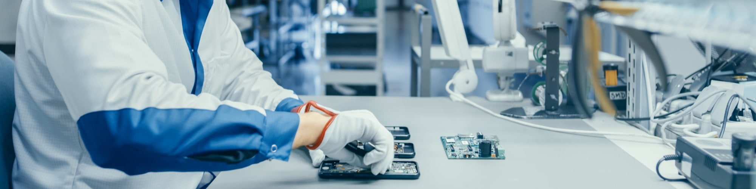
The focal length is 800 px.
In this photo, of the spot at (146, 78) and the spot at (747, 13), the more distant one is the spot at (146, 78).
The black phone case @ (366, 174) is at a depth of 46.9 inches.
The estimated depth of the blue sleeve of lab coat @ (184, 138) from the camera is 40.8 inches.
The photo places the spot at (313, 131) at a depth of 44.9 inches.
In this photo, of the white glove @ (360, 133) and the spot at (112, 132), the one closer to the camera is the spot at (112, 132).
